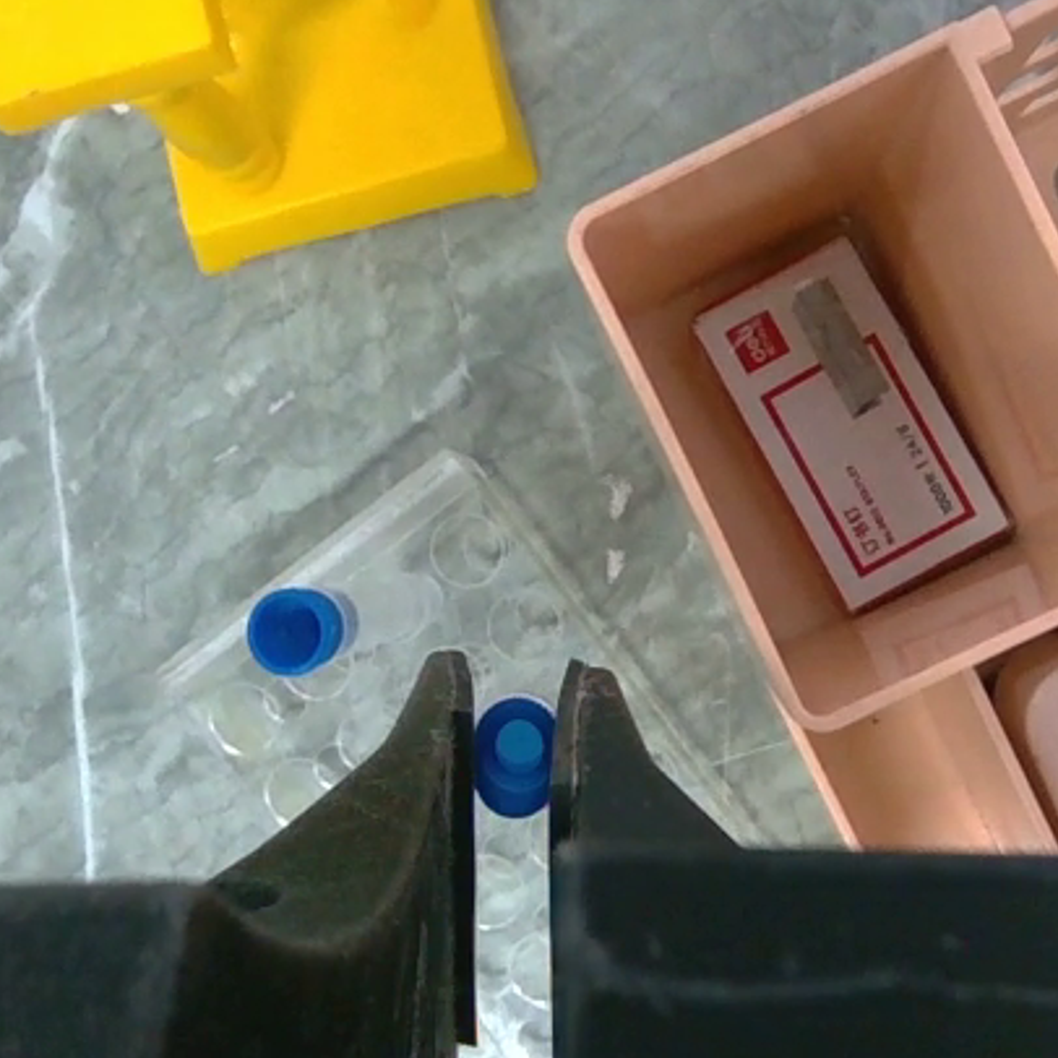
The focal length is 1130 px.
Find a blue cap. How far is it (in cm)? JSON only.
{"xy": [512, 738], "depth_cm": 12.7}
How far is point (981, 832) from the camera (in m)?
0.23
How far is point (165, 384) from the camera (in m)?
0.26
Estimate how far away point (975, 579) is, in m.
0.22
